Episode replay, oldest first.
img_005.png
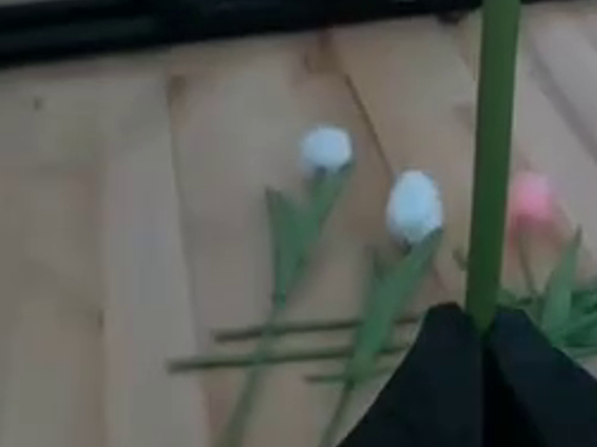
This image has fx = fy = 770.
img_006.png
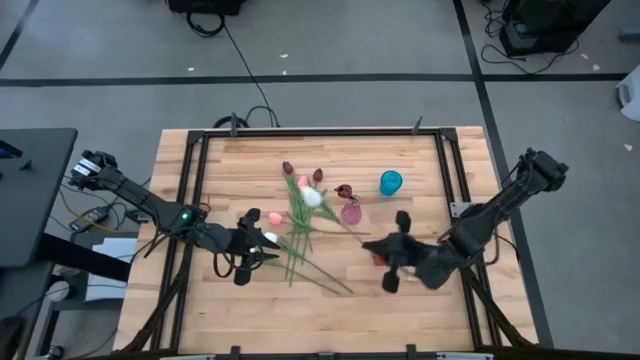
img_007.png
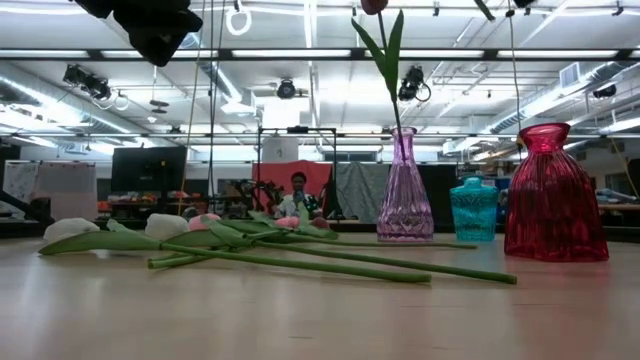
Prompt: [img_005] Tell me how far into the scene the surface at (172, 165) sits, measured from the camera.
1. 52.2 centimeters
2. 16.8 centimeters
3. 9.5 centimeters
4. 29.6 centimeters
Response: 1

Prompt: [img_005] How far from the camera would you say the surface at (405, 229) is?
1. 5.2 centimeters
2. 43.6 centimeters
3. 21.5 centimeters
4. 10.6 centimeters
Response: 2

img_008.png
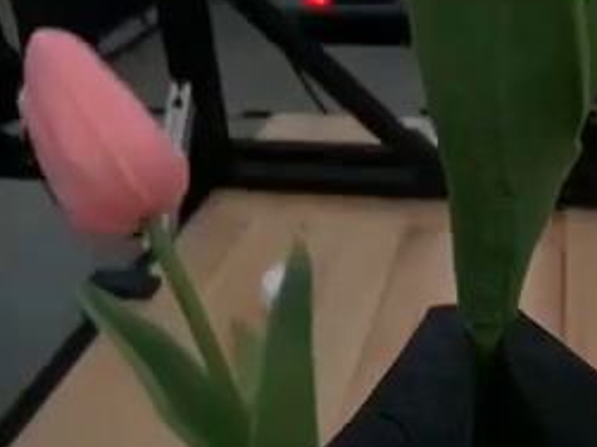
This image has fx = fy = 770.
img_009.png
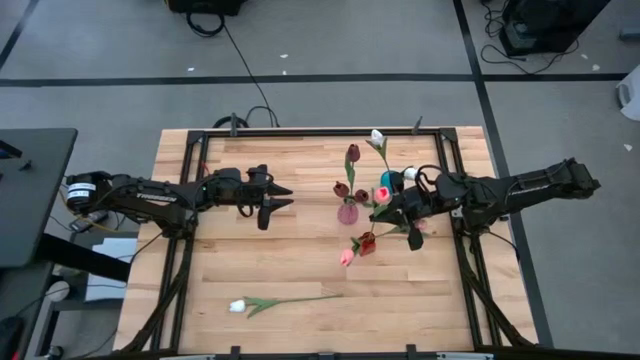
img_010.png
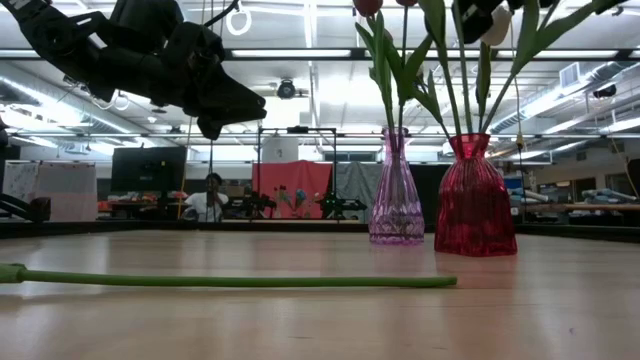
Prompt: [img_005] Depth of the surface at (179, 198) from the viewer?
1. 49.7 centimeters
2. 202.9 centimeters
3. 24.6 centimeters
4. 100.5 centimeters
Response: 1

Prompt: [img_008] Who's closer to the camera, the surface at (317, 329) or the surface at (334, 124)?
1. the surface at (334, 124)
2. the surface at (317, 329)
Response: 2

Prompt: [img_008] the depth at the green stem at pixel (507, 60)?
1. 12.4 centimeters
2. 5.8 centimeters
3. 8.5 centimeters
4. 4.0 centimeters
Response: 3

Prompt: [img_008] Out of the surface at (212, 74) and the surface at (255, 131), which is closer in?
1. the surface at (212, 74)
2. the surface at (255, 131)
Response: 1

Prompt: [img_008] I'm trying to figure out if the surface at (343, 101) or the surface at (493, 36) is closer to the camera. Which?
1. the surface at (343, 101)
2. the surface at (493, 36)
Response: 2

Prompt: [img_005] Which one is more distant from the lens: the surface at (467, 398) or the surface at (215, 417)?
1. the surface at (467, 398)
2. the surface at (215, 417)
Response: 2

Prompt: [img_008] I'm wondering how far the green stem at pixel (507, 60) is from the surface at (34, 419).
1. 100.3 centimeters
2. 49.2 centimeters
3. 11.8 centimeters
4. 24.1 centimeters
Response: 2

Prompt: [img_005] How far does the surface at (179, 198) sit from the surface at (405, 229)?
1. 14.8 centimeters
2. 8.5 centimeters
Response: 1

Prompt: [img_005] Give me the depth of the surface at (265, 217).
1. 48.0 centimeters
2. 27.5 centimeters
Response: 1

